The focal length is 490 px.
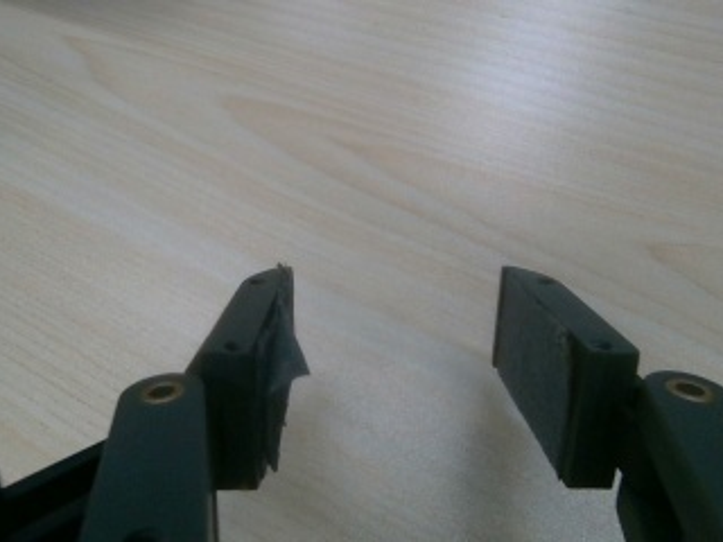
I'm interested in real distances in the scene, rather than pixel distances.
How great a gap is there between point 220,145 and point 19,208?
8.8cm

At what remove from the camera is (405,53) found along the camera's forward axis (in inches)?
9.35

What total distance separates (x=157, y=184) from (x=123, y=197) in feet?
0.048

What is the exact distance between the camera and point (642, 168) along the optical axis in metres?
0.195

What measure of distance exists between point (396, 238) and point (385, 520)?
0.312 ft

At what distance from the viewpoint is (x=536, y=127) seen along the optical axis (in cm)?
20.9

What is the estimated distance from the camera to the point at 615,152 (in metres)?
0.200

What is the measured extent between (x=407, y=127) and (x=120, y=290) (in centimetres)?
13.3

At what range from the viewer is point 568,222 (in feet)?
0.605

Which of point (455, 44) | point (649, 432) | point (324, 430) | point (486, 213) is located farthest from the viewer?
point (455, 44)

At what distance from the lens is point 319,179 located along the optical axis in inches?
7.90

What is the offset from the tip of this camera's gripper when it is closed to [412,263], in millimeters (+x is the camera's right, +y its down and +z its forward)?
(12, -9, 67)

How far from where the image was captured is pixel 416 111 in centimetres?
21.7

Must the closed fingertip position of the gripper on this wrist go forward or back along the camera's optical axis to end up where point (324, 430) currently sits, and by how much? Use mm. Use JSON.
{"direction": "forward", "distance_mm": 38}

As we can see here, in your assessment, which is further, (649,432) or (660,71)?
(660,71)

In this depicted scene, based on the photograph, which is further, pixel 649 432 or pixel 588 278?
pixel 588 278

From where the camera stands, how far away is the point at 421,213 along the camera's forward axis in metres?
0.190

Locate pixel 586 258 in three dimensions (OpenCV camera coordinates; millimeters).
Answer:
(80, -4, 176)

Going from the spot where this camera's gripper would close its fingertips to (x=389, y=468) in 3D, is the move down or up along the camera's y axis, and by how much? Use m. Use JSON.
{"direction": "down", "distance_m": 0.052}

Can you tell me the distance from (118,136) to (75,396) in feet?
0.393

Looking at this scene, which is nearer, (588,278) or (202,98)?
(588,278)

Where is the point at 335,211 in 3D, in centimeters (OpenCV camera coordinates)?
(-1.0, -2.3, 19.2)

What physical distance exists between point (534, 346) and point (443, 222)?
0.342 feet

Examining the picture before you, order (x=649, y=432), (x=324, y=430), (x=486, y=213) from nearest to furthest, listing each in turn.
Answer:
1. (x=649, y=432)
2. (x=324, y=430)
3. (x=486, y=213)

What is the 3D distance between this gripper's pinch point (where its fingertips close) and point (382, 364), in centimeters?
5.4

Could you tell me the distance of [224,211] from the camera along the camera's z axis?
0.195m

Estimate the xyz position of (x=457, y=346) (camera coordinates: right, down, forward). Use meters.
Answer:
(0.031, 0.025, 0.162)
